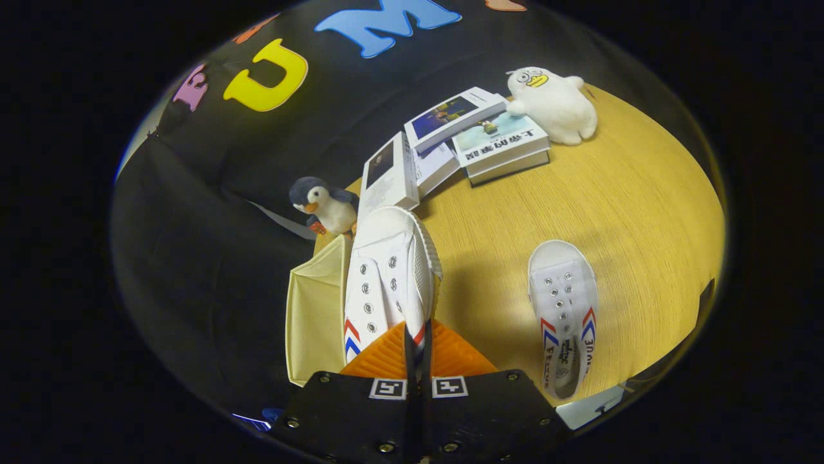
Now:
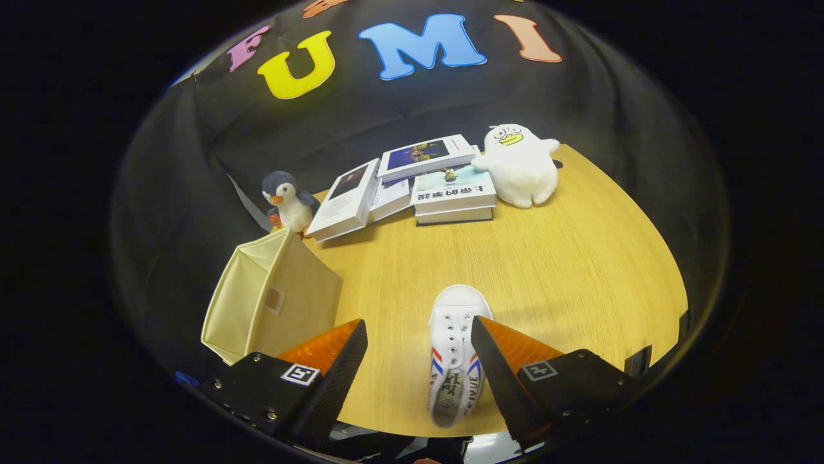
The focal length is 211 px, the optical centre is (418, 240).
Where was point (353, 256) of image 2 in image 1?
hidden
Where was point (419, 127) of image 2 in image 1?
[427, 92]
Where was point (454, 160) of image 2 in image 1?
[485, 111]
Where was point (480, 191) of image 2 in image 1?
[530, 135]
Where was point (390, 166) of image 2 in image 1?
[419, 135]
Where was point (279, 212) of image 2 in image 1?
[319, 219]
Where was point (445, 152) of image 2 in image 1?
[472, 106]
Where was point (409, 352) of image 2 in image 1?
[512, 328]
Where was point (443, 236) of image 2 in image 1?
[508, 192]
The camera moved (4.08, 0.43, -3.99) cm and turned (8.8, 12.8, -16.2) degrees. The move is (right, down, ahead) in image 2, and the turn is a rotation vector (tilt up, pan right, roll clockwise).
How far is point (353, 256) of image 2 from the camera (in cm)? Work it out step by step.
Match in image 1: hidden, so can't triangulate
Depth by eye ≈ 46.6 cm
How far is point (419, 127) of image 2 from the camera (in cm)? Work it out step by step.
Match in image 1: (427, 92)
Lens distortion: too large to triangulate
Depth by eye ≈ 65.1 cm
